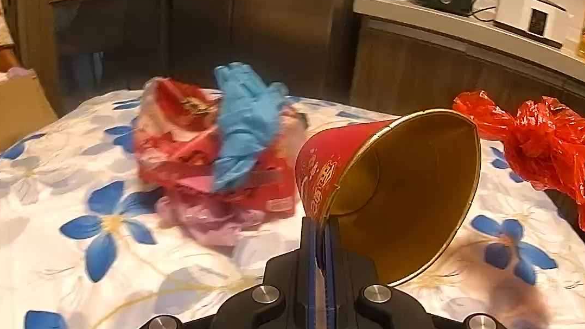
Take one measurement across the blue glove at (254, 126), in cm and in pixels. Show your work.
True size: about 4.6 cm
Edges: (217, 126), (278, 127)
Apparent size = sqrt((278 - 217)^2 + (127 - 126)^2) = 61 px
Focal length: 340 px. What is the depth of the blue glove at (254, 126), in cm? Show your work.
Distance = focal length * true size / apparent size = 340 * 4.6 / 61 = 25.6 cm
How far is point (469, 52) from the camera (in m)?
0.819
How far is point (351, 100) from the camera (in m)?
1.061
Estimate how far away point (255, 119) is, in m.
0.240
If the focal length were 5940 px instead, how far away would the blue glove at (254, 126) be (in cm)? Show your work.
Distance = focal length * true size / apparent size = 5940 * 4.6 / 61 = 447.9 cm
